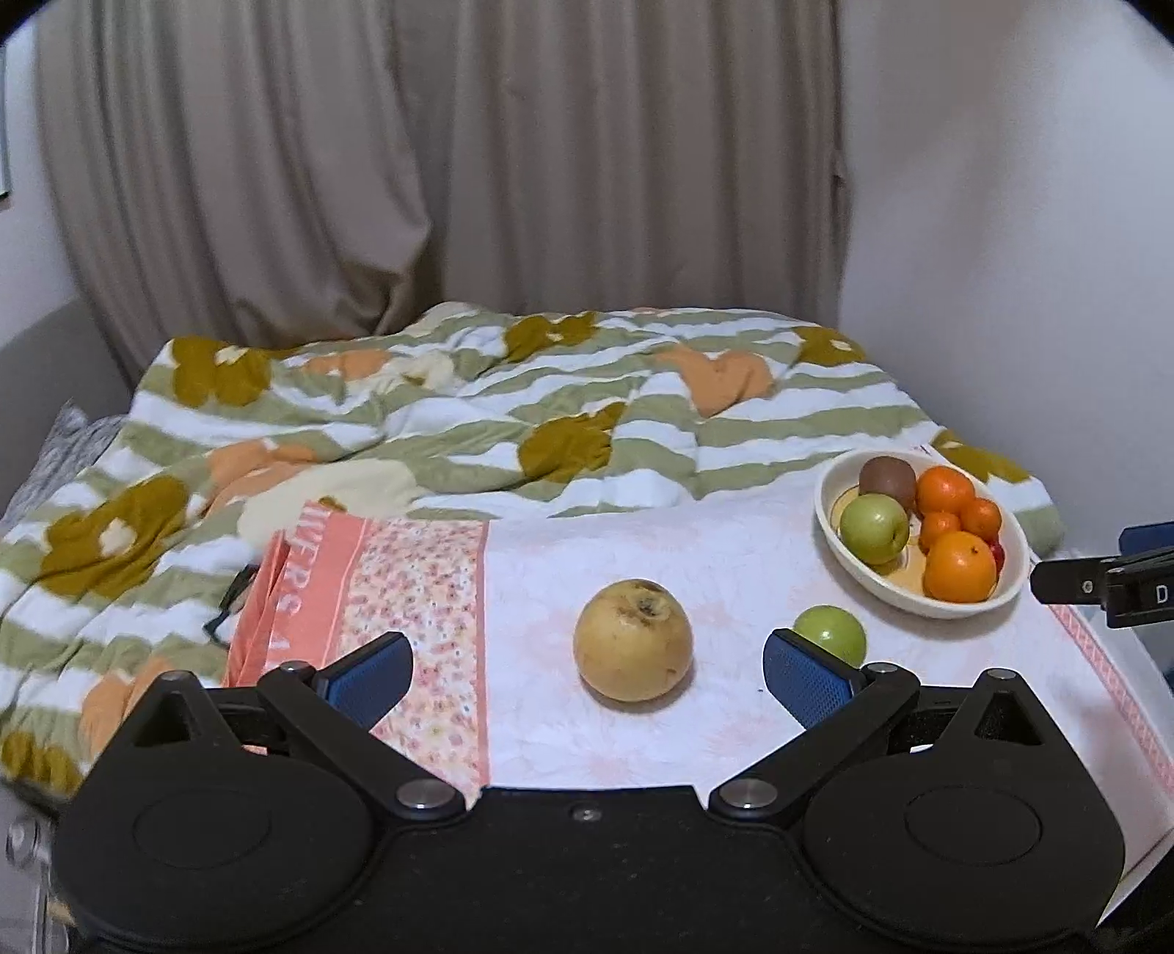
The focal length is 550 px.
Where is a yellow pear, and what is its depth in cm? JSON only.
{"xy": [633, 641], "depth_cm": 28.9}
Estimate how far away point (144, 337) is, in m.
1.107
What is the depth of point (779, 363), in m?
1.035
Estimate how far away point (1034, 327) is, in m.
0.700
